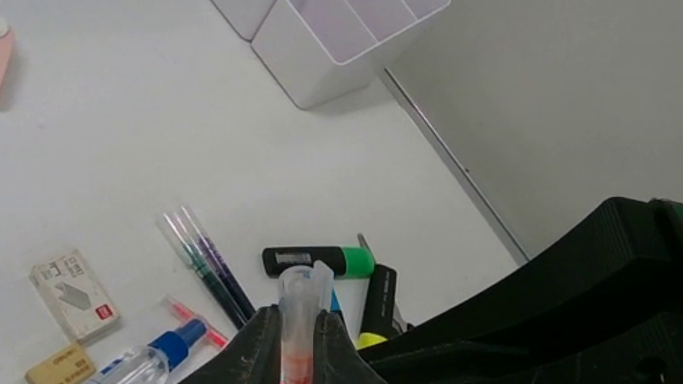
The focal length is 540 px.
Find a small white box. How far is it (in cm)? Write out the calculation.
Position in the image: (79, 304)
Endpoints: (52, 261), (98, 334)
Apparent size = sqrt((98 - 52)^2 + (334 - 261)^2) = 86 px
Real size ≈ 5.4 cm
Depth = focal length * real size / apparent size = 540 * 5.4 / 86 = 33.9 cm
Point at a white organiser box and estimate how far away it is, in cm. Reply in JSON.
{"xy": [338, 24], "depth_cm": 53.9}
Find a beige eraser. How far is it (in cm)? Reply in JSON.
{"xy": [67, 369], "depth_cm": 31.5}
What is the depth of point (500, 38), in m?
0.676
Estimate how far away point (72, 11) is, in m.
0.454
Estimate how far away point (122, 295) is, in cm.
36.6
